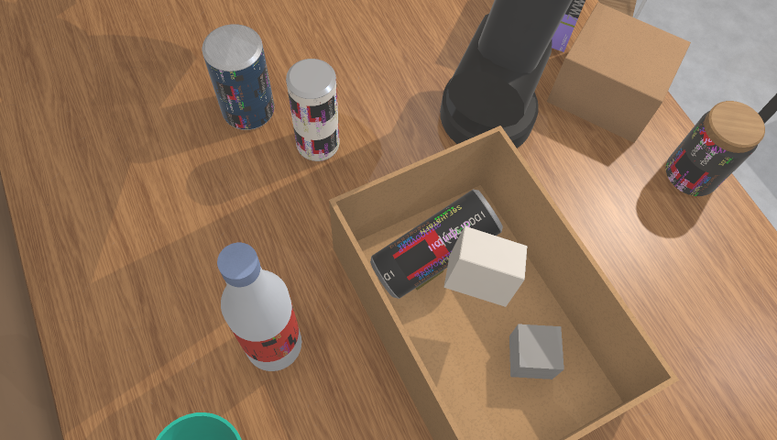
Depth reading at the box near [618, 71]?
30 inches
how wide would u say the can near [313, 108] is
2 inches
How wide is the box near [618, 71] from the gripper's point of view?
5 inches
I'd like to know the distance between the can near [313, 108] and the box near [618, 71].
14 inches
